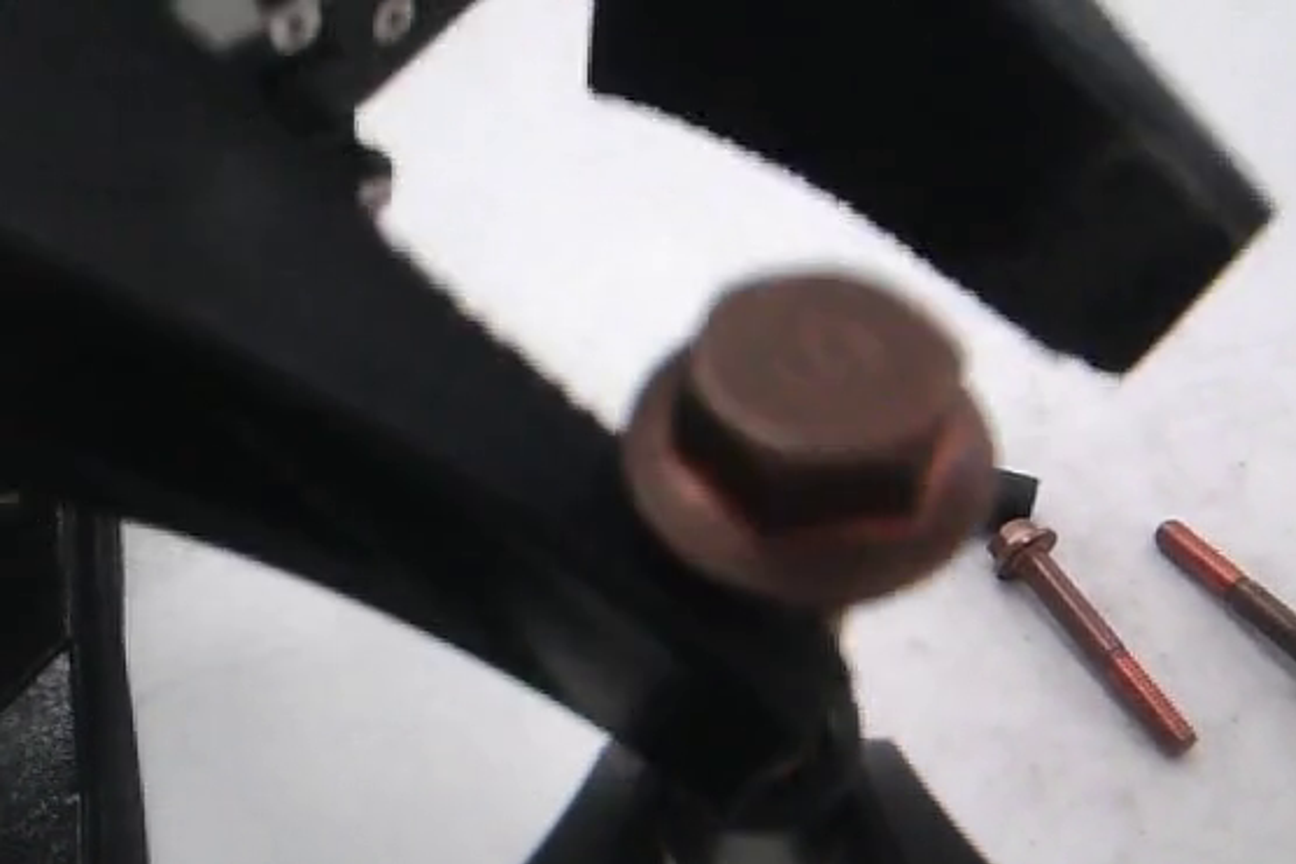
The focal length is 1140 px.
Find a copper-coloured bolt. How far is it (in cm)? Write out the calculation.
Position in the image: (1022, 546)
Opposite edges: (1001, 527), (1194, 732)
Apparent span = sqrt((1194 - 1001)^2 + (732 - 527)^2) = 282 px
True span ≈ 7.3 cm
Distance = focal length * true span / apparent span = 1140 * 7.3 / 282 = 29.5 cm
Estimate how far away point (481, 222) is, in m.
0.433
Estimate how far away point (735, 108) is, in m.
0.121
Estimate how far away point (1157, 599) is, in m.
0.327
